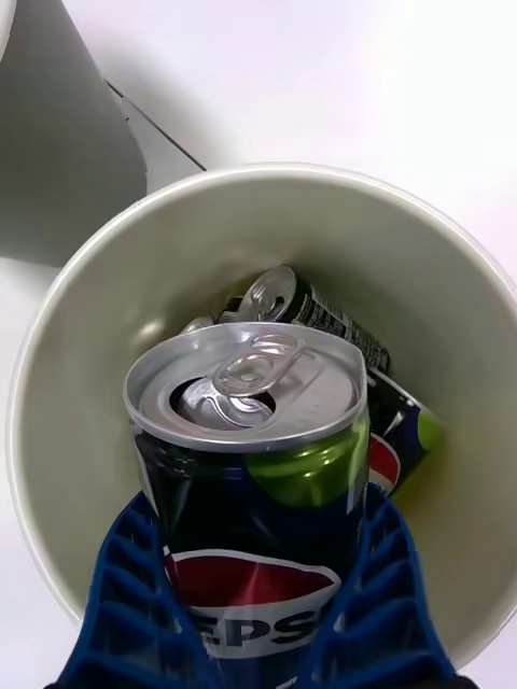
Behind the spot at (93, 95), at a greater camera distance, sits the spot at (368, 128), by 0.121 m.
By my estimate, the spot at (466, 577) is 0.164 m from the camera.
Seen from the camera, the spot at (235, 265) lies at a depth of 0.250 m.
The front-to-back separation from the spot at (357, 308) back to the spot at (265, 140) is 0.131 m.
The z-distance from the camera to the spot at (120, 135) is 0.312 m.
In the real scene, the spot at (235, 265) and the spot at (357, 308) are separated by 0.077 m, point to point.
